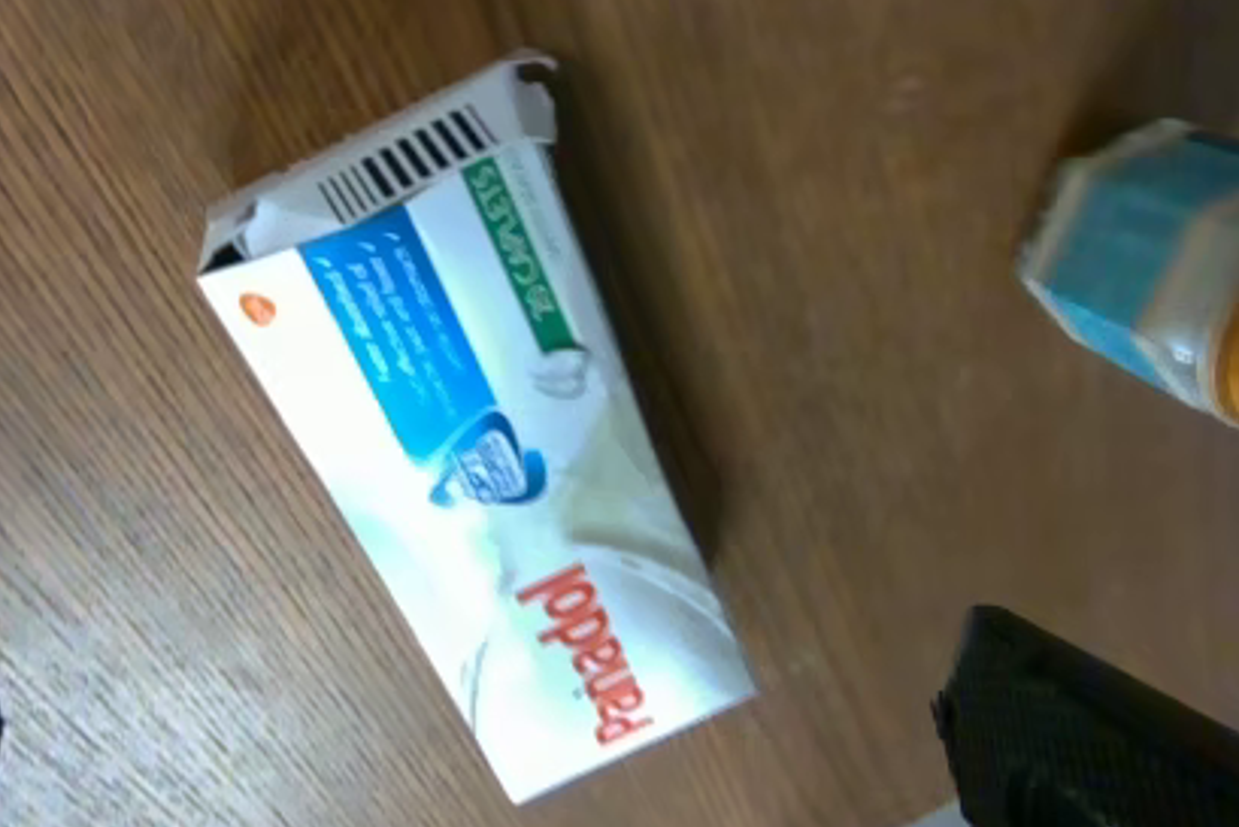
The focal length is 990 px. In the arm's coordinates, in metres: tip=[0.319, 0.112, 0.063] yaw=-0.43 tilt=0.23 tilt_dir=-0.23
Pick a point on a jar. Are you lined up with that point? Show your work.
Jar: pixel (1234, 268)
Where the gripper would land: (400, 441)
Gap right in the image ≈ 0.125 m
Gap up in the image ≈ 0.019 m
Image right, in the arm's axes = (cos(yaw), sin(yaw)) = (cos(-0.43), sin(-0.43)) = (0.909, -0.417)
Image up, in the arm's axes = (-sin(yaw), cos(yaw)) = (0.417, 0.909)
Move = gap right × image right + gap up × image up = 0.125 × (0.909, -0.417) + 0.019 × (0.417, 0.909) = (0.122, -0.035) m
New position = tip + move = (0.319, 0.112) + (0.122, -0.035) = (0.441, 0.077) m
Distance to move = √(0.122² + (-0.035)²) = 0.127 m
Lined up (within 0.02 m)? 0.127 ≥ 0.02, so no
